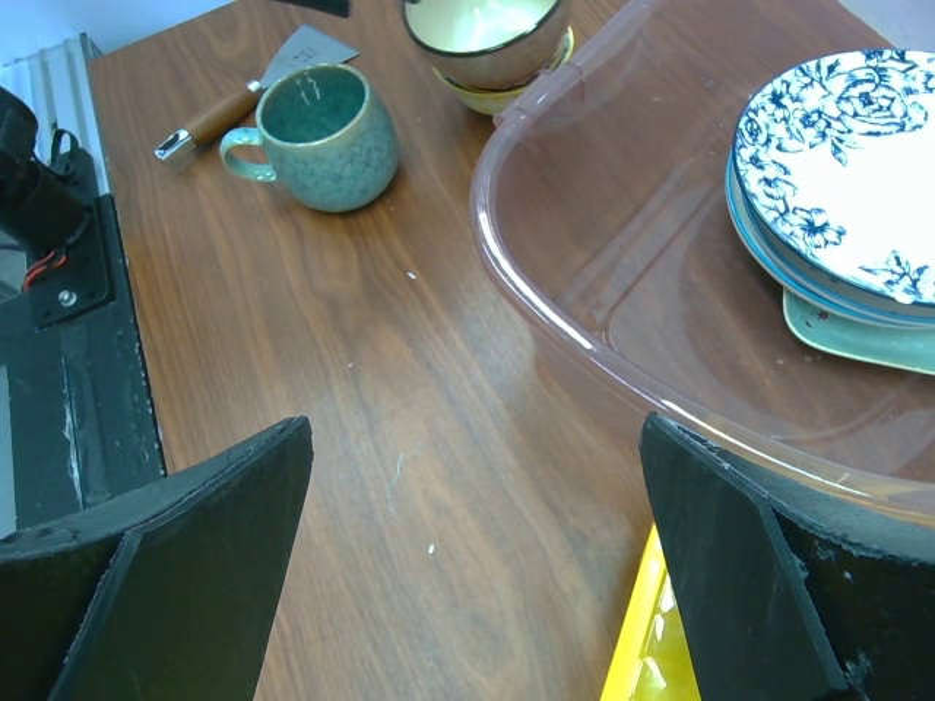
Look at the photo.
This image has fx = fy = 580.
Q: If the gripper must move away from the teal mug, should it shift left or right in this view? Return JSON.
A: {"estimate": "right"}
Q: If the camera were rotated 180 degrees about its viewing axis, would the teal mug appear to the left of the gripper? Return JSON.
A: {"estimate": "no"}
